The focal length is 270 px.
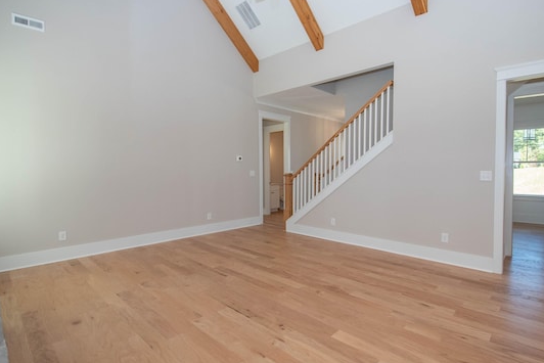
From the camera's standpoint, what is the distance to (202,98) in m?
5.18

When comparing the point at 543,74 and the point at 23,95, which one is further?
the point at 23,95

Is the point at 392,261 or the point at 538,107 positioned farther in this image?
the point at 538,107

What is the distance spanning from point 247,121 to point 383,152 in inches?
122

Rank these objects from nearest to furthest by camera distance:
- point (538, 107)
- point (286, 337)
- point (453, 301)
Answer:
point (286, 337) < point (453, 301) < point (538, 107)

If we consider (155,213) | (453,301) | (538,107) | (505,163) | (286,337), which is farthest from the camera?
(538,107)

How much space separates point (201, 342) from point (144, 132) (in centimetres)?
357

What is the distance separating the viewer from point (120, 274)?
3.33 meters

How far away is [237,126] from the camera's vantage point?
5707 millimetres

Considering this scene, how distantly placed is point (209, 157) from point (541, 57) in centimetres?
495

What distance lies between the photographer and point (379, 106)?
433 cm

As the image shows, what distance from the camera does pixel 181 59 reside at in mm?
4888

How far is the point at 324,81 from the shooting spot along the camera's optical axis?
4639 millimetres

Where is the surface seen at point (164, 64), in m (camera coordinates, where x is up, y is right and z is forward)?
(2.00, -1.82, 4.69)

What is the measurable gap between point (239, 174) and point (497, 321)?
469 centimetres

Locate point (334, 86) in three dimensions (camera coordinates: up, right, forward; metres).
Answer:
(2.13, 1.42, 5.87)

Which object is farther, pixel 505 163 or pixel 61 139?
pixel 61 139

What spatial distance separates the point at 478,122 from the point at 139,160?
4.82 meters

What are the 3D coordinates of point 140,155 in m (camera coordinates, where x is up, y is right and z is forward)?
(0.42, -2.10, 4.50)

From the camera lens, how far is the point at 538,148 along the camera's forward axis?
5.62 meters

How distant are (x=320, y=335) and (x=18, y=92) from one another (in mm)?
4443

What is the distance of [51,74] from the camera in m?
3.76

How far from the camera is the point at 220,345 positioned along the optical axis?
1.93m
